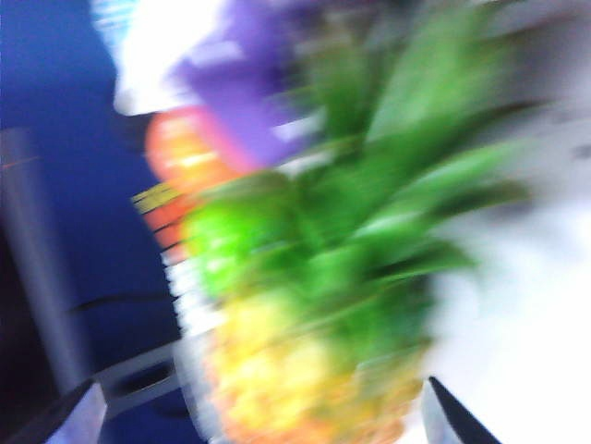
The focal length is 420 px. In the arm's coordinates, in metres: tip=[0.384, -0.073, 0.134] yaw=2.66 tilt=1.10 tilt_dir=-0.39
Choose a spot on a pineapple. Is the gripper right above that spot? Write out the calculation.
Pineapple: pixel (320, 341)
Spot straight below the gripper: (576, 253)
Gap right in the image ≈ -0.020 m
Gap up in the image ≈ -0.024 m
Image right, in the arm's axes = (cos(yaw), sin(yaw)) = (cos(2.66), sin(2.66)) = (-0.886, 0.463)
Image up, in the arm's axes = (-sin(yaw), cos(yaw)) = (-0.463, -0.886)
Move = gap right * image right + gap up * image up = -0.020 * (-0.886, 0.463) + (-0.024) * (-0.463, -0.886) = (0.029, 0.012) m
New position = tip + move = (0.384, -0.073) + (0.029, 0.012) = (0.413, -0.061) m
Distance to move = sqrt(0.029^2 + 0.012^2) = 0.031 m
Lined up (within 0.02 m)? 0.031 >= 0.02, so no
